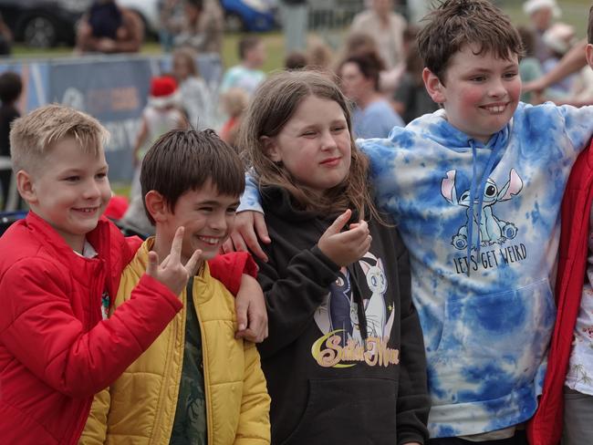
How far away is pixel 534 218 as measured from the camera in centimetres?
318

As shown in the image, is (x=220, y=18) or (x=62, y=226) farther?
(x=220, y=18)

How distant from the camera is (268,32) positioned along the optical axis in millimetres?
29438

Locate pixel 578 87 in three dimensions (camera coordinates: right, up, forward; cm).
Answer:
(349, 166, 1163)

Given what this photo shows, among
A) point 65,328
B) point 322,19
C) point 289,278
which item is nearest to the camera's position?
point 65,328

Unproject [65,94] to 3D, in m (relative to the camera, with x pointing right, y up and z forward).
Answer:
(-3.15, 1.74, 12.82)

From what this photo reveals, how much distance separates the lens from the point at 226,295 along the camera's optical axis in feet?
9.49

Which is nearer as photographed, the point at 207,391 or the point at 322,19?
the point at 207,391

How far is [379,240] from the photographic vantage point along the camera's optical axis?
3.17 metres

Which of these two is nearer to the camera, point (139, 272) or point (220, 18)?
point (139, 272)

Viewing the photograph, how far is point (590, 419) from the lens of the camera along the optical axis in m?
3.15

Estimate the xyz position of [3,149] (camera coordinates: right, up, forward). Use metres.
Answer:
(-3.07, 0.77, 9.85)

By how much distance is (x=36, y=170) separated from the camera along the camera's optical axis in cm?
263

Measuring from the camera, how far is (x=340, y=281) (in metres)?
3.06

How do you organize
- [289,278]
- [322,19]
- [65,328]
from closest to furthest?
[65,328]
[289,278]
[322,19]

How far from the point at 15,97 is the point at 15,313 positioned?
8.19 meters

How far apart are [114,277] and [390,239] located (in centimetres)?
98

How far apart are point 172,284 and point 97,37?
16000 millimetres

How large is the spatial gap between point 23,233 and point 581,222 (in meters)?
1.79

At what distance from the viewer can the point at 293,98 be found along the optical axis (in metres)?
3.11

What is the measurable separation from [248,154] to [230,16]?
26.7m

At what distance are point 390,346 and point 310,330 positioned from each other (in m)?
0.28

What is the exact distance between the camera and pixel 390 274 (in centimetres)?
316
